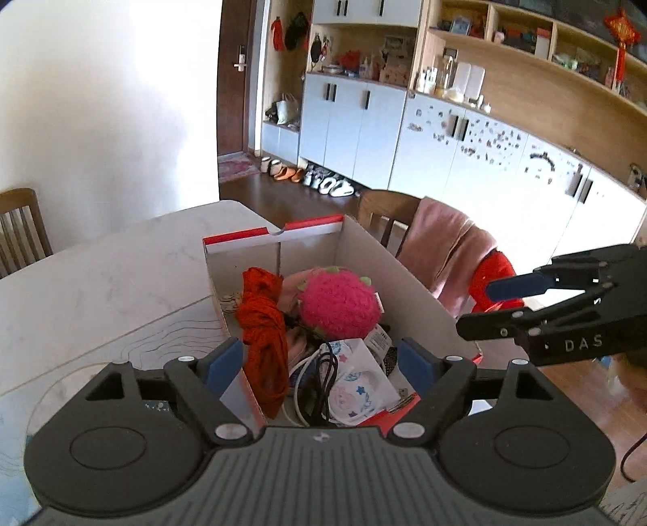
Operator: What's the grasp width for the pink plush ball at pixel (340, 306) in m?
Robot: 0.087 meters
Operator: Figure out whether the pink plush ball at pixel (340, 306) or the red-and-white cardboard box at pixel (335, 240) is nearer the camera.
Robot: The pink plush ball
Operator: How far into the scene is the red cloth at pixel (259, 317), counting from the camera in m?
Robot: 0.293 meters
